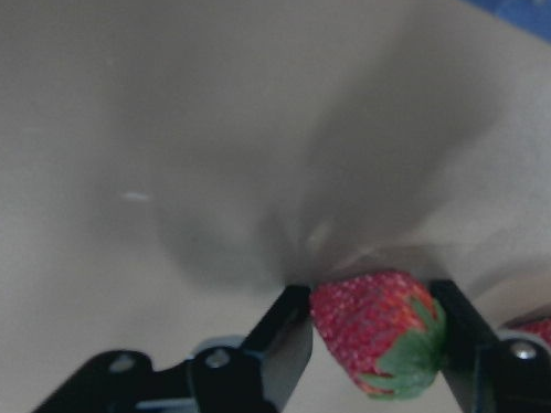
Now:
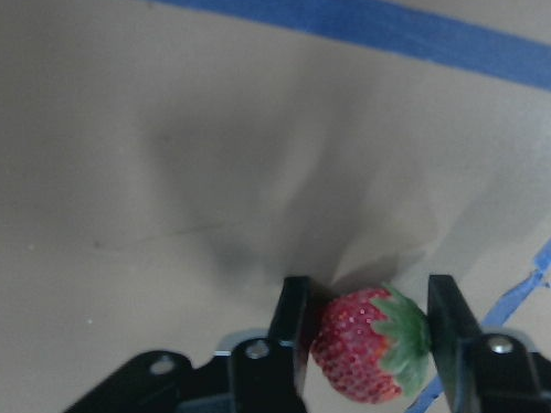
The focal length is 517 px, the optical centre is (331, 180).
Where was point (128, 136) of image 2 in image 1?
[463, 160]
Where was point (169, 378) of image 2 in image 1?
on the gripper
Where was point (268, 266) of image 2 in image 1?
[490, 286]
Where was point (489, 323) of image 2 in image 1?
out of view
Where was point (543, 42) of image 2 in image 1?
out of view
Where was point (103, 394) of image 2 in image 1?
on the gripper
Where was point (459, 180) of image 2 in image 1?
out of view
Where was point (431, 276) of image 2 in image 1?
on the gripper
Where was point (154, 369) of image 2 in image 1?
on the gripper
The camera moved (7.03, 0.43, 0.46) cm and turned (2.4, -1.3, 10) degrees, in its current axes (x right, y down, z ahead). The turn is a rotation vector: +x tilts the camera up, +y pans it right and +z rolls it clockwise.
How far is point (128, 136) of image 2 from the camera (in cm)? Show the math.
In image 1: (463, 160)
Lens distortion: small
With the camera's turn undone = (463, 160) rotated by (-2.4, 1.3, -10) degrees = (472, 158)
Parallax in x = 472 − 128 = 344 px
Pixels from centre = 472 − 331 = 141 px
Depth = (focal length × move right − pixels from centre × move ahead) ÷ parallax = (517 × 7.03 − 141 × 0.46) ÷ 344 = (3634.51 − 64.86) ÷ 344 = 3569.65 ÷ 344 = 10.4 cm
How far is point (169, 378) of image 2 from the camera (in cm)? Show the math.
In image 1: it moves with the camera, so can't triangulate
Depth ≈ 10.0 cm
